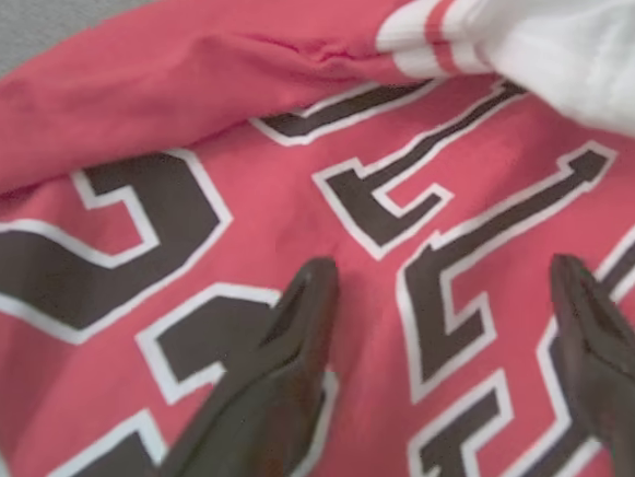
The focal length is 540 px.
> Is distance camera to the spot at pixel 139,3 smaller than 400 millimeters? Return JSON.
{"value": true}
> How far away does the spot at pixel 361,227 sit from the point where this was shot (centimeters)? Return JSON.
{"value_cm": 11.4}
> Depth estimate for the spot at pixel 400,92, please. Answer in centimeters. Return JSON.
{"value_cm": 12.7}
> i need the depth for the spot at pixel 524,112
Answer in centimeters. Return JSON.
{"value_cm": 11.3}
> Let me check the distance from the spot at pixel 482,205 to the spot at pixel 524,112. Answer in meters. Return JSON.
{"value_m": 0.026}
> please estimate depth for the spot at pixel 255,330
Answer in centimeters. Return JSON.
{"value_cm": 10.7}
